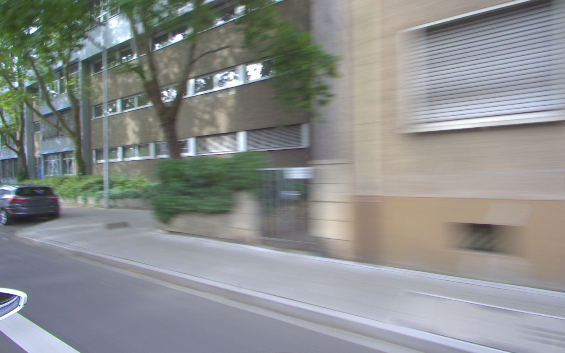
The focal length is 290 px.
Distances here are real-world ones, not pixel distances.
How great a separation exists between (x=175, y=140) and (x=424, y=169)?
11.8m

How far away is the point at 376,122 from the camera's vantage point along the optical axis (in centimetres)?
455

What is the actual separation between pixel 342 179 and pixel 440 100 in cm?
181

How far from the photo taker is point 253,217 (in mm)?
6001

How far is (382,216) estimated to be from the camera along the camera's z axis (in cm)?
453

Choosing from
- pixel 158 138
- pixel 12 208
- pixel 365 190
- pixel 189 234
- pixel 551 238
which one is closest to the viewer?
pixel 551 238

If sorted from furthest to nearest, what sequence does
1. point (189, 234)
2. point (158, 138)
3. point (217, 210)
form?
point (158, 138) > point (189, 234) > point (217, 210)

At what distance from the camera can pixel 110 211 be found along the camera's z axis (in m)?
12.8

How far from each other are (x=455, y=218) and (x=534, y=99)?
67.2 inches

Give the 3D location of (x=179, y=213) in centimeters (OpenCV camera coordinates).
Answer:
(-252, 74, 703)

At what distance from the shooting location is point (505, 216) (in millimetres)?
3720

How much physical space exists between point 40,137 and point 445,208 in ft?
135

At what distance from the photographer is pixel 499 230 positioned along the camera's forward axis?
3.84 metres

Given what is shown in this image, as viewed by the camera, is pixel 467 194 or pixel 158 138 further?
pixel 158 138

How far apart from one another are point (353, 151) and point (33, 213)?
40.2 ft

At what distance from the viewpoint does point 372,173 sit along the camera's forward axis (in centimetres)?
460

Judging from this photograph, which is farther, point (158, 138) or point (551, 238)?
point (158, 138)

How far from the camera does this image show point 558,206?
3.46m

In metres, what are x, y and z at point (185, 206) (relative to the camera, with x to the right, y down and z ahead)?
(-2.29, 0.55, 6.77)

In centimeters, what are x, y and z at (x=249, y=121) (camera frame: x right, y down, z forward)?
(-188, -330, 1654)

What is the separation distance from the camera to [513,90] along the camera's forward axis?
3737 mm

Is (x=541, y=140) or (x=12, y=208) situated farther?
(x=12, y=208)

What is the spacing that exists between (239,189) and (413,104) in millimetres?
3516
